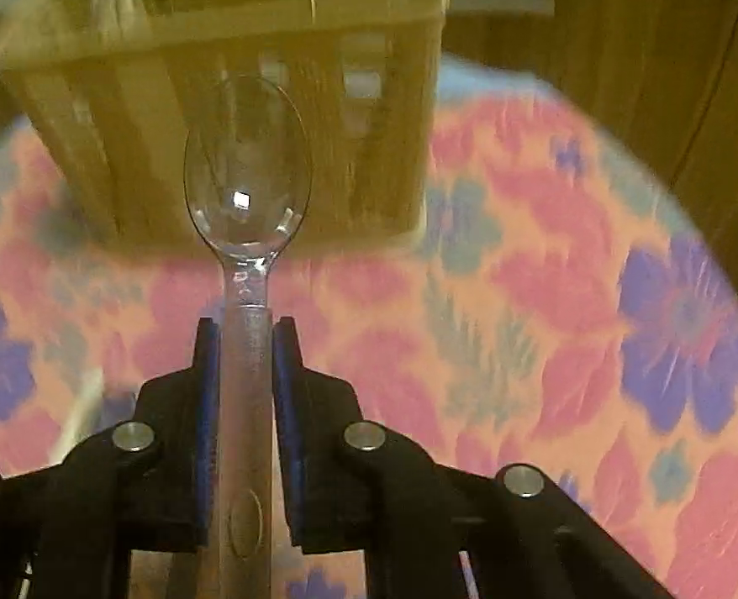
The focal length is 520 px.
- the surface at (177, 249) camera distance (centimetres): 27.0
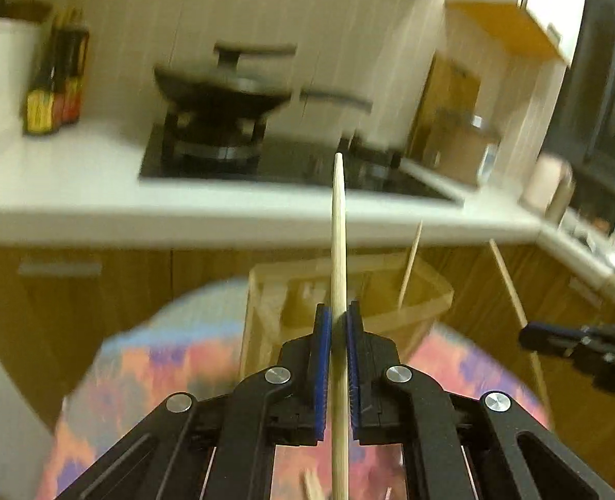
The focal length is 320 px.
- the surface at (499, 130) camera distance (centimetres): 126.1
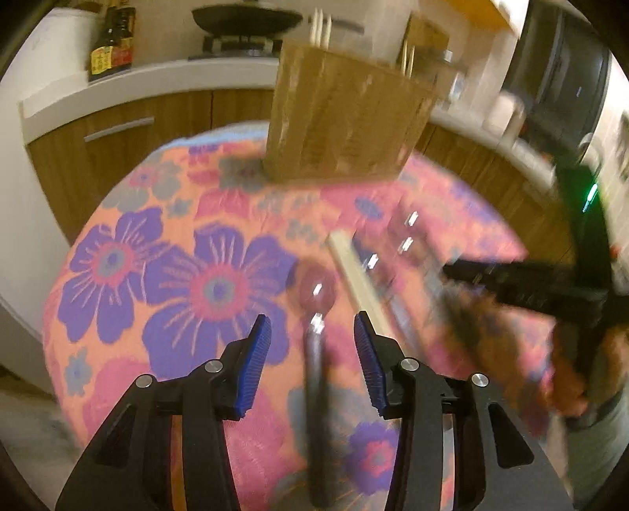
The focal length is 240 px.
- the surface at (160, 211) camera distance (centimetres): 17.9
